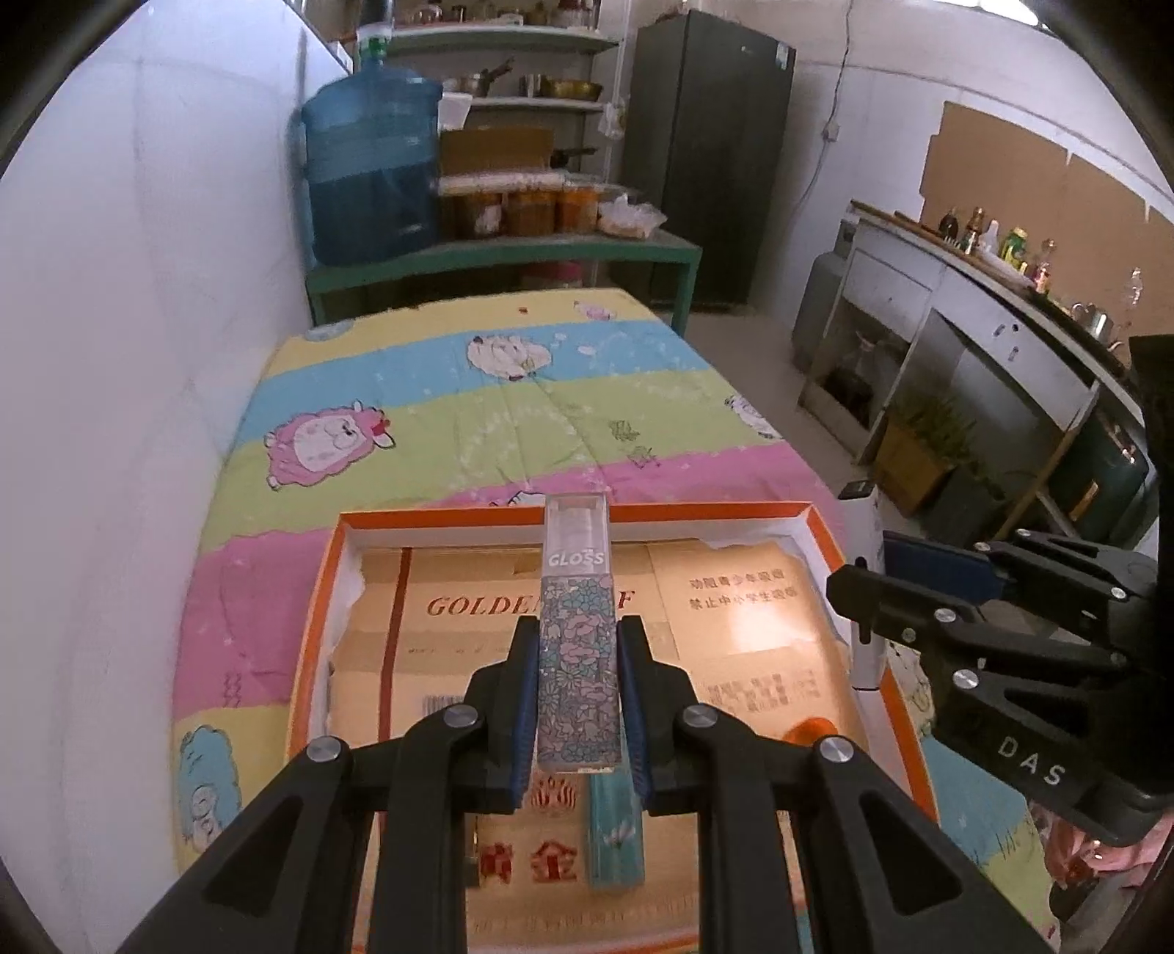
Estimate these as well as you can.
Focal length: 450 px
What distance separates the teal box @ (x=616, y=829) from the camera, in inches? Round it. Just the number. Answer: 6
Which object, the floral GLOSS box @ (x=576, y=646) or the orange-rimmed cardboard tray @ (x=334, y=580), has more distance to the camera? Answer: orange-rimmed cardboard tray
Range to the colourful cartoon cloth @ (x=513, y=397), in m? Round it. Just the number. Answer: 0.38
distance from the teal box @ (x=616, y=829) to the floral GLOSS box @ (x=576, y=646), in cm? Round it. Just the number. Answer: 11
